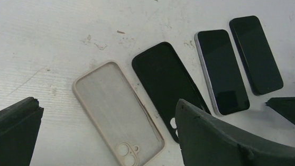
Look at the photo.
Lining my fingers up with the beige phone case near x=118, y=115 takes a sideways move of 1.1 cm right.
The z-distance from the camera to the beige phone case near x=118, y=115 is 32.4 cm.
The sideways correction needed to align the end effector with the silver-edged phone near x=221, y=70 is 18.4 cm right.
The gripper's remaining advance to be level with the empty black case near x=166, y=80 is 14.0 cm.
The black phone near x=256, y=54 appears at a camera distance of 41.4 cm.
Only counting the approach direction, the silver-edged phone near x=221, y=70 is forward of the fingertip plane by 17.2 cm.
